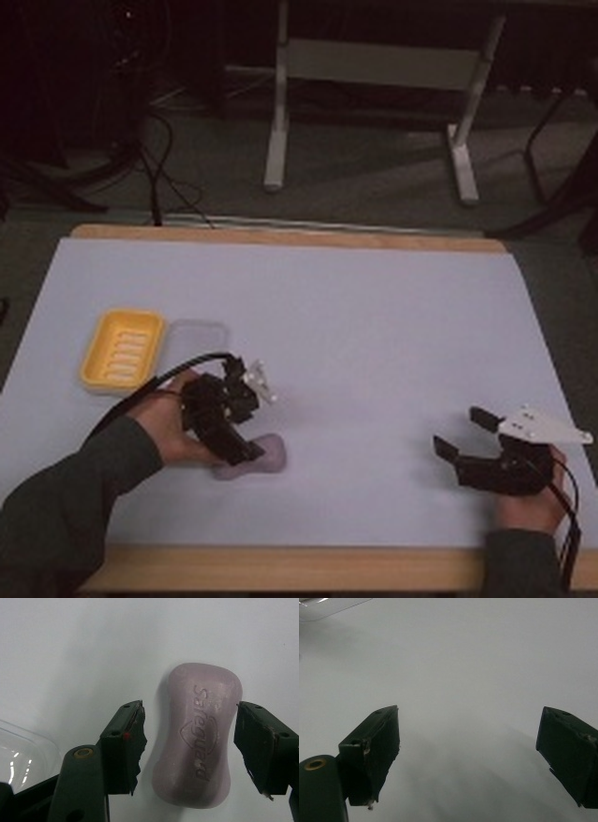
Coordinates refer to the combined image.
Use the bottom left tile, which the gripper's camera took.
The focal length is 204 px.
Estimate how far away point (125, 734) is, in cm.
7.5
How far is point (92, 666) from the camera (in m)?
0.16
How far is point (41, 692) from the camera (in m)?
0.15
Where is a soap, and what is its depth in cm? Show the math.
Pixel: (198, 739)
Edges: (187, 807), (207, 665)
Size in the image = √((207 − 187)² + (807 − 665)²) = 143 px
Real size ≈ 9.0 cm
Depth = focal length × real size ÷ size in the image = 204 × 9.0 ÷ 143 = 12.8 cm
